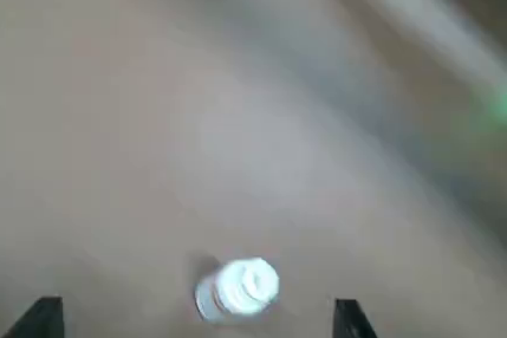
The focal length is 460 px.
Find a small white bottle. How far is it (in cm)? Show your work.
Location: (242, 287)
Edges: (230, 263), (244, 316)
Span in pixels = sqrt((244 - 230)^2 + (316 - 263)^2) = 55 px
Real span ≈ 3.4 cm
Distance = focal length * real span / span in pixels = 460 * 3.4 / 55 = 28.4 cm
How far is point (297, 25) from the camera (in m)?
0.553
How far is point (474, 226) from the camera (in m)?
0.549
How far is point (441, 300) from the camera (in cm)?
45.0
